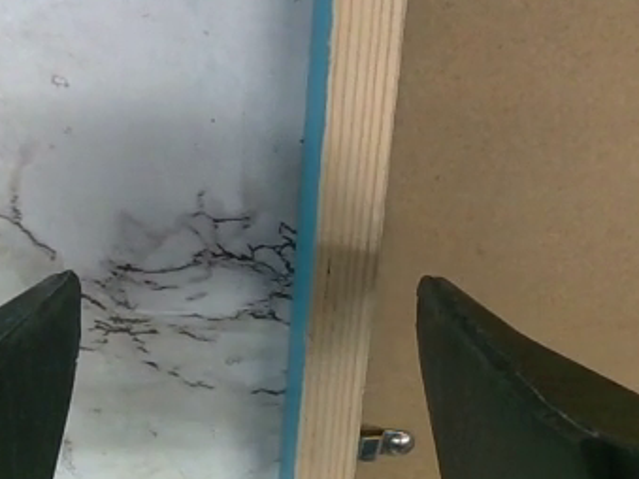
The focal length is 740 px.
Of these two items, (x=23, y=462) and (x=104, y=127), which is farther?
(x=104, y=127)

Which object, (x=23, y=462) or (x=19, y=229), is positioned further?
(x=19, y=229)

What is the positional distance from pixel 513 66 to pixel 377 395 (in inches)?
3.34

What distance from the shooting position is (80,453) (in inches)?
7.47

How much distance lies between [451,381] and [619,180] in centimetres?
7.8

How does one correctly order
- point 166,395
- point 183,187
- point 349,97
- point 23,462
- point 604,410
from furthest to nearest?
point 166,395 > point 183,187 > point 349,97 > point 23,462 > point 604,410

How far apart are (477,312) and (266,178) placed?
6.6 centimetres

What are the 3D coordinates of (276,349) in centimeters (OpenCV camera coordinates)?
(-1.1, 2.7, 18.7)

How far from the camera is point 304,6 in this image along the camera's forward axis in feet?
0.508

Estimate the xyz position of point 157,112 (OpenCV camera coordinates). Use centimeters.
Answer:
(-3.5, -2.8, 15.8)

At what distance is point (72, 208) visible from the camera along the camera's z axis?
16.4cm

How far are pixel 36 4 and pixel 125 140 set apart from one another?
0.109ft

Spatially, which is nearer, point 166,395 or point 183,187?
point 183,187

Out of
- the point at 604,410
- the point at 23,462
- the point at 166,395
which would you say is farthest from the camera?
the point at 166,395

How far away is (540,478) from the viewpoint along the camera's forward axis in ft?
0.270

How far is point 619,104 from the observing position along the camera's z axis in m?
0.164

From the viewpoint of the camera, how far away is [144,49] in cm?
15.3

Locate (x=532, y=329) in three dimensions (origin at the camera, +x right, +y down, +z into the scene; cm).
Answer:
(5.2, 2.2, 18.4)

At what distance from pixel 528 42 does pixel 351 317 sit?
0.070m

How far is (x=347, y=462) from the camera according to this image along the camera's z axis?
0.591 feet

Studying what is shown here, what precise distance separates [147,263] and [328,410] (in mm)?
54

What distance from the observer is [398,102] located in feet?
0.515

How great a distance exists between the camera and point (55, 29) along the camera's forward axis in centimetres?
14.8
